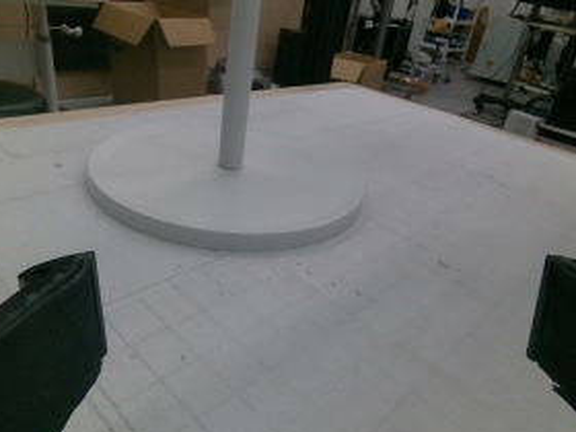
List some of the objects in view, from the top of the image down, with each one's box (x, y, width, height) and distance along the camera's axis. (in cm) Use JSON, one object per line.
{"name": "cardboard box", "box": [95, 0, 119, 103], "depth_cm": 206.5}
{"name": "cardboard box", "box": [465, 6, 25, 58], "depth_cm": 354.3}
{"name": "cardboard box", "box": [331, 51, 56, 40], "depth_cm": 252.1}
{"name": "cardboard box", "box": [56, 70, 57, 29], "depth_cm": 241.5}
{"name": "white round stand", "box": [88, 125, 276, 126], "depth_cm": 30.9}

